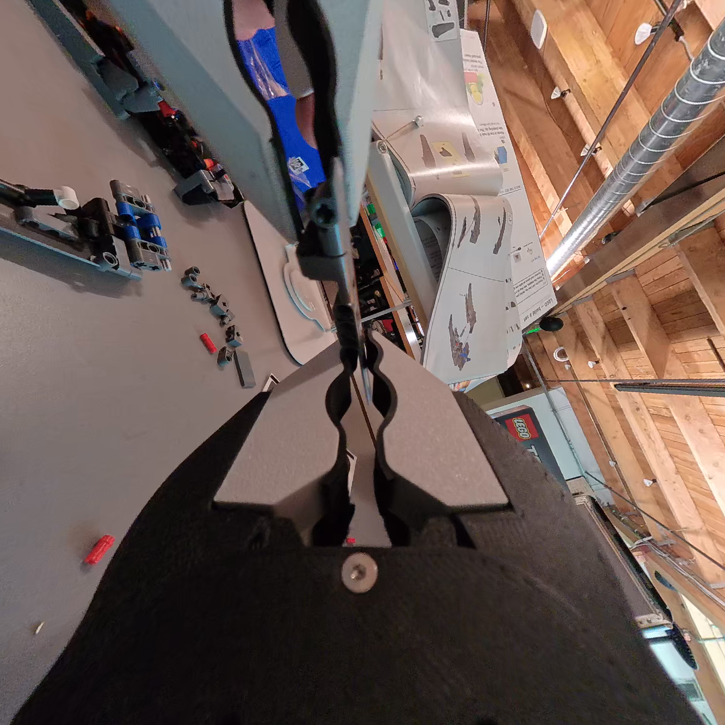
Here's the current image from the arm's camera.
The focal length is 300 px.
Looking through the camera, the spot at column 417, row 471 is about 2.8 in away.
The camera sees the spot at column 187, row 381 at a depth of 8.0 in.
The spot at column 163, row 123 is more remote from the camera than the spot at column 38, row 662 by 5.9 in.
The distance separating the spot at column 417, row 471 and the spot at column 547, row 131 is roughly 230.9 in.
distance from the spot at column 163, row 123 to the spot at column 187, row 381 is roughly 8.8 in
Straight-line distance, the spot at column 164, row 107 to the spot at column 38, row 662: 13.3 in.
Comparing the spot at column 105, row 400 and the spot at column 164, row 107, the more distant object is the spot at column 164, row 107.
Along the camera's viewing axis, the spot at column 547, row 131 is 166.8 in out.
